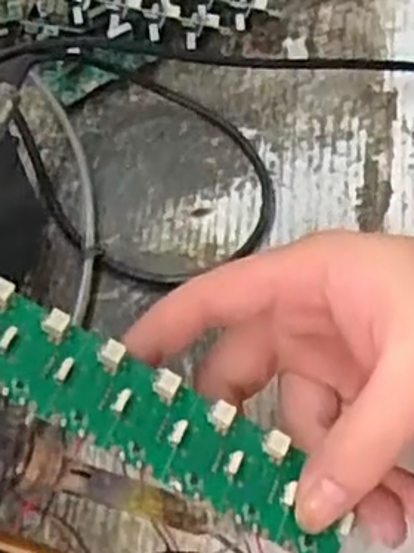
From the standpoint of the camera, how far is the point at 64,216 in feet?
1.289

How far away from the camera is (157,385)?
0.914ft

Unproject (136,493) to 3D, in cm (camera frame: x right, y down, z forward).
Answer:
(-1.7, 5.4, 22.7)

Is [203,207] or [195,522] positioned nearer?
[195,522]

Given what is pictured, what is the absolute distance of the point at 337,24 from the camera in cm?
43.9

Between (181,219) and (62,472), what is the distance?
0.186 metres

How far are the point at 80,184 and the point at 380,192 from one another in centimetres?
13.7

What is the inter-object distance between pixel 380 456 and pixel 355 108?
19.7cm

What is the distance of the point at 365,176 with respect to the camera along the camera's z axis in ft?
1.274

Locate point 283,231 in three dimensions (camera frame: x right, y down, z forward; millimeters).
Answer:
(33, -20, 379)

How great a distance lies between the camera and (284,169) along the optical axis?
39.5cm

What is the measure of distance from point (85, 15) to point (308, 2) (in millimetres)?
118

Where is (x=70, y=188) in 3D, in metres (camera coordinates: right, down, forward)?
(-0.063, -0.041, 0.399)

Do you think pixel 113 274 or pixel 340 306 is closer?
pixel 340 306

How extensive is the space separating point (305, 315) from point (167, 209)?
121mm

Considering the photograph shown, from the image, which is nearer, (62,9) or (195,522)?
(195,522)

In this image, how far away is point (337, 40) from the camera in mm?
434

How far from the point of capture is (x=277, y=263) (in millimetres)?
285

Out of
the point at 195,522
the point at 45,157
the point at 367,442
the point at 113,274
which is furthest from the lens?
the point at 45,157

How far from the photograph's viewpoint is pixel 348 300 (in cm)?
28.0

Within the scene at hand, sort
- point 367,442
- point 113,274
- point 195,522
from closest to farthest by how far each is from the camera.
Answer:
1. point 195,522
2. point 367,442
3. point 113,274

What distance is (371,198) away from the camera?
381 mm

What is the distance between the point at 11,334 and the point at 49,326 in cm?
1.2
